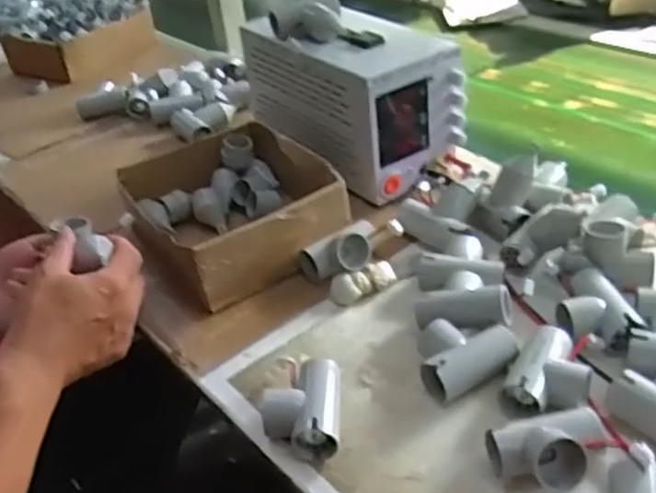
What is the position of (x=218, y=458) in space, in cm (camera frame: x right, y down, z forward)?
(-15.5, 29.9, 98.7)

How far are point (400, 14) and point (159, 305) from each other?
994 millimetres

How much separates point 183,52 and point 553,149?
0.797 m

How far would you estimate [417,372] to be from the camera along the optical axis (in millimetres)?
555

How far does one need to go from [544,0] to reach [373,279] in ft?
2.905

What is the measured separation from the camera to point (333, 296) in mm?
651

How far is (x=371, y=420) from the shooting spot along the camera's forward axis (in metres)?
0.540

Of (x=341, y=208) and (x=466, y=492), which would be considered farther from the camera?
(x=341, y=208)

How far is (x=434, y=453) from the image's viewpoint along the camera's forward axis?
0.504 metres

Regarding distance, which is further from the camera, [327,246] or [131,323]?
[327,246]

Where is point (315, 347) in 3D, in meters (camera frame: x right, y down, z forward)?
(-0.011, 0.089, 0.611)

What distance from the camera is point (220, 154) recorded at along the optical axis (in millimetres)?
807

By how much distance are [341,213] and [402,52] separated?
0.637 feet

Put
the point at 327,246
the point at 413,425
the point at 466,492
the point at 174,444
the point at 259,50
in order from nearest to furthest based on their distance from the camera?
the point at 466,492 < the point at 413,425 < the point at 327,246 < the point at 259,50 < the point at 174,444

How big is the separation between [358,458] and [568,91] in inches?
27.31

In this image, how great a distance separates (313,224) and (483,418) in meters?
0.260

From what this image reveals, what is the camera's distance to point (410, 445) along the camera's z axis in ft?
1.685

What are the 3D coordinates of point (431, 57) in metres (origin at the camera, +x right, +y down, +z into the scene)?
(0.107, -0.194, 0.719)

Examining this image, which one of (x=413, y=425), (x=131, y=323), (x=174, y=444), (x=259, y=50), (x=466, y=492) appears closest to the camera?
(x=466, y=492)

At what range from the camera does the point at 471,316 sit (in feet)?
1.876

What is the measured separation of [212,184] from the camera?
2.624 feet

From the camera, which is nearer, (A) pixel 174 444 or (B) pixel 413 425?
(B) pixel 413 425

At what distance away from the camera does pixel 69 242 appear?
1.985 feet
